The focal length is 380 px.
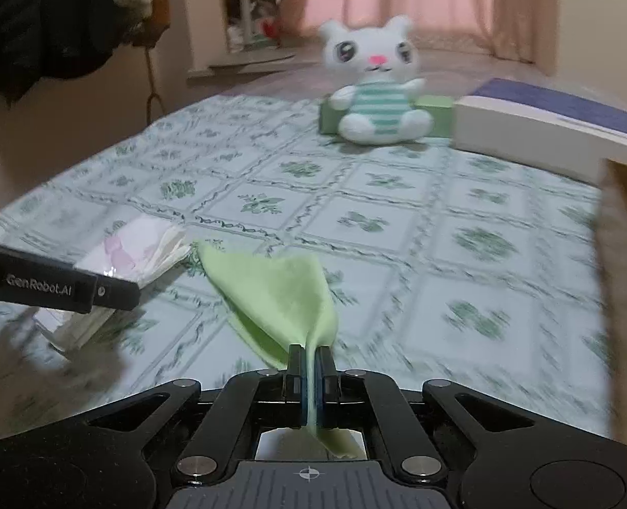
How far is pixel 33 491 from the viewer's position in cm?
3.9

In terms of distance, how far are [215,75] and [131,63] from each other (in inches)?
14.70

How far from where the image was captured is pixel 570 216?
0.998 feet

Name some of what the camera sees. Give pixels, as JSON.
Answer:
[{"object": "light green cloth", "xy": [279, 287]}]

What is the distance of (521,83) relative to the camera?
0.539 m

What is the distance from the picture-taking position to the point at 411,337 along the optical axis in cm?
20.7

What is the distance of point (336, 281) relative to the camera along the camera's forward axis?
25.1cm

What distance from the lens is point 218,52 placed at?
164.0 centimetres

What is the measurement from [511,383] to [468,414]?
5.03 inches

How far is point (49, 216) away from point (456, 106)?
0.499m

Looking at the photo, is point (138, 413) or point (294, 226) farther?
point (294, 226)

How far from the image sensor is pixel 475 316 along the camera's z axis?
215mm

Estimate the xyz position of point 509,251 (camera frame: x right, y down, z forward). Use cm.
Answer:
(14.9, -0.3, 26.6)

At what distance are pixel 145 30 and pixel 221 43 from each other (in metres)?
0.788

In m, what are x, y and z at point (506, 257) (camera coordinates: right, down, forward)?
(0.143, 0.002, 0.259)

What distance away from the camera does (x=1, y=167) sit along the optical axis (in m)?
0.964

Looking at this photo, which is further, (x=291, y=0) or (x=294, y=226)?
(x=291, y=0)

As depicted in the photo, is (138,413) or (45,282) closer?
(138,413)
